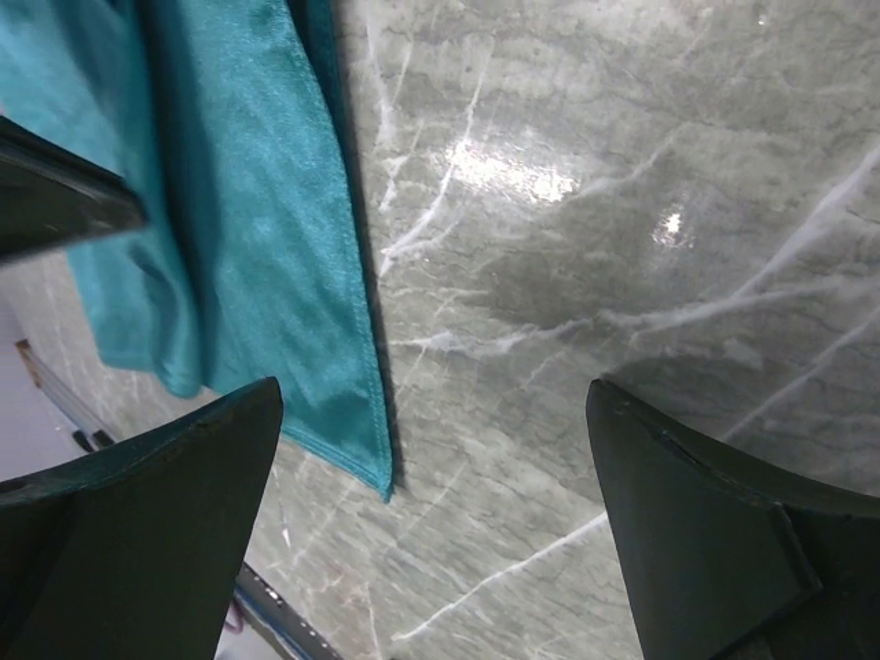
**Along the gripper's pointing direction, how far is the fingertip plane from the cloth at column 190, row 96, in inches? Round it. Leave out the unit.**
5

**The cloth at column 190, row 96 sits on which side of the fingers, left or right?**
left

